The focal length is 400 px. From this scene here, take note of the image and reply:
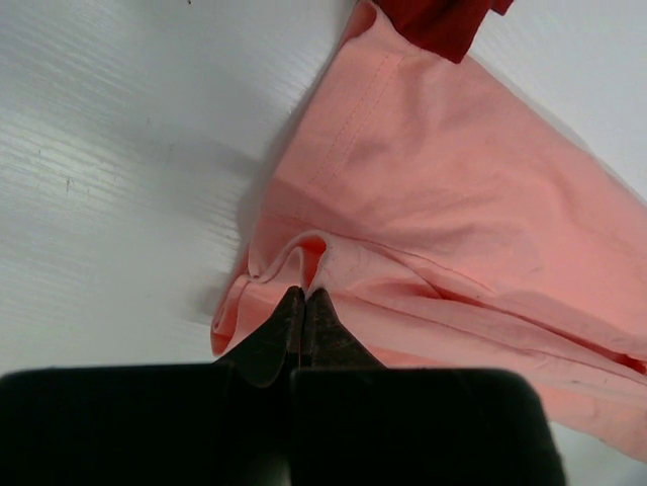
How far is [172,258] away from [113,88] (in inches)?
2.97

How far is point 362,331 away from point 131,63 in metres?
0.17

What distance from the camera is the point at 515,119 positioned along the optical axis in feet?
0.63

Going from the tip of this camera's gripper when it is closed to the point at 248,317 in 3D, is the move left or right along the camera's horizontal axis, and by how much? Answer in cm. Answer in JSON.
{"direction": "left", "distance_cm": 3.5}

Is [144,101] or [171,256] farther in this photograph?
[171,256]

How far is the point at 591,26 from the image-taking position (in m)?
0.18

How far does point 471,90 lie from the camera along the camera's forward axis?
0.586 ft

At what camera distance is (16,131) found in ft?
0.46

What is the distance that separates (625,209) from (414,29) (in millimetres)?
192

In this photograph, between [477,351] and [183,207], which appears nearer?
[183,207]

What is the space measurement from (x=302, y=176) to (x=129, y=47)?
3.21 inches

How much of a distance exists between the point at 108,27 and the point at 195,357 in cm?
16.0

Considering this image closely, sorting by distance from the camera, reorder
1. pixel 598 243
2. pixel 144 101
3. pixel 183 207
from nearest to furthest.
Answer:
pixel 144 101
pixel 183 207
pixel 598 243

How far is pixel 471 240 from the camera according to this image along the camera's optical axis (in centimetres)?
22.5

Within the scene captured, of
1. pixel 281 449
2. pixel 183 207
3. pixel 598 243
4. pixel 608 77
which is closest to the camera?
pixel 281 449

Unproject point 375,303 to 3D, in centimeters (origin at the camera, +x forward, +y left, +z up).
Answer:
(22.2, -2.8, -3.1)

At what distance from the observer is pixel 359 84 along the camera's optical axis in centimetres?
16.6

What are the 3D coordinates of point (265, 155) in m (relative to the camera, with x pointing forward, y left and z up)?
(0.171, 0.026, 0.040)

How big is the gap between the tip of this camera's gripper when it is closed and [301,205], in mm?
53

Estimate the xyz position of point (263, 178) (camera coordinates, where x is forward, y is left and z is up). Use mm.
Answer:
(177, 28, 31)

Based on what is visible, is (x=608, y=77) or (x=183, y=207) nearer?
(x=183, y=207)

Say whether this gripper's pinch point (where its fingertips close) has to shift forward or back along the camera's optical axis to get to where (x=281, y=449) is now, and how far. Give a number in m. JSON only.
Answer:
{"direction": "back", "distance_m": 0.087}

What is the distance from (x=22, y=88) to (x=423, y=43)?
141mm

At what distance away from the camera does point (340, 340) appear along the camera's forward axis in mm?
91

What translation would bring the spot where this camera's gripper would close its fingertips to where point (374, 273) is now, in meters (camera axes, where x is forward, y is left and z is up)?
(0.059, -0.031, 0.003)

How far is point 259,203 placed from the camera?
0.598ft

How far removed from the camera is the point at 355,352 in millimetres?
83
